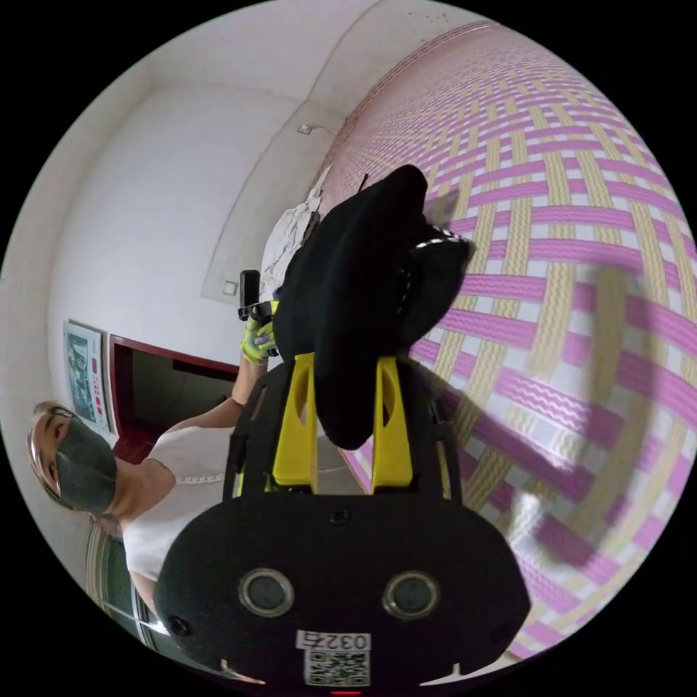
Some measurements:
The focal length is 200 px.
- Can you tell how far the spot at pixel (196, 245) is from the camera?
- roughly 41.9 in
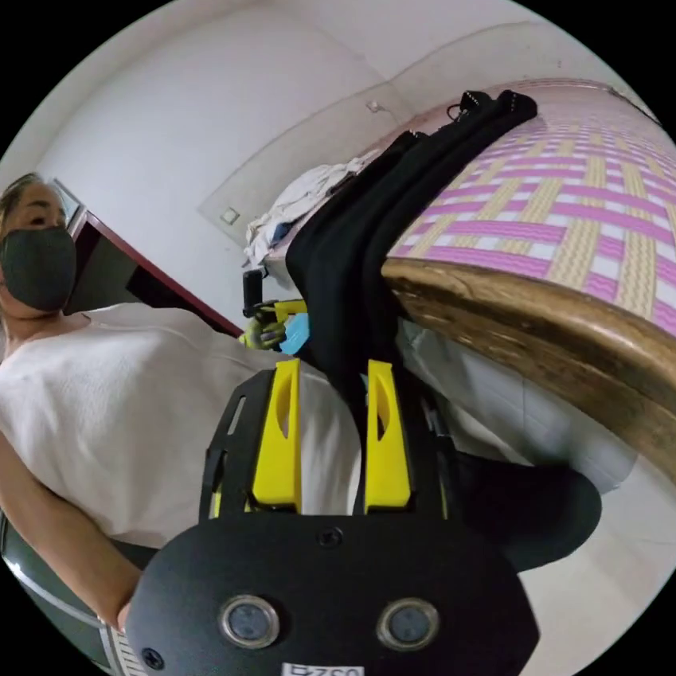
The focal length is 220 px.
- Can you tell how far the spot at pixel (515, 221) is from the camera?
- roughly 3.2 in
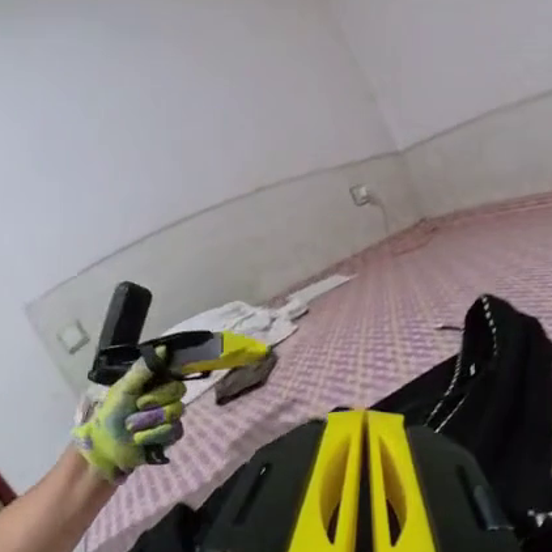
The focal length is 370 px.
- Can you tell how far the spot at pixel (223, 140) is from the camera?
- roughly 64.6 in
